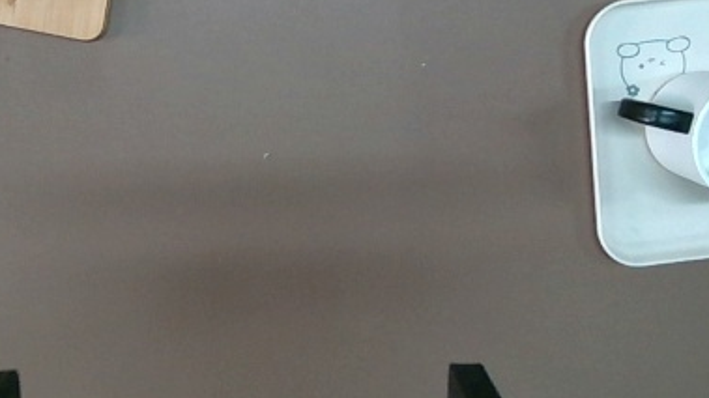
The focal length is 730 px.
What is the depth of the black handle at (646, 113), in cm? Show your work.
Actual size ≈ 5.4 cm
Opposite edges: (620, 107), (691, 124)
Apparent size = √((691 − 620)² + (124 − 107)²) = 73 px
Depth = focal length × actual size ÷ apparent size = 730 × 5.4 ÷ 73 = 54.0 cm
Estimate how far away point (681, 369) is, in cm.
61.3
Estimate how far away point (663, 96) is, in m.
0.576
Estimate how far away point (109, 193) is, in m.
0.596
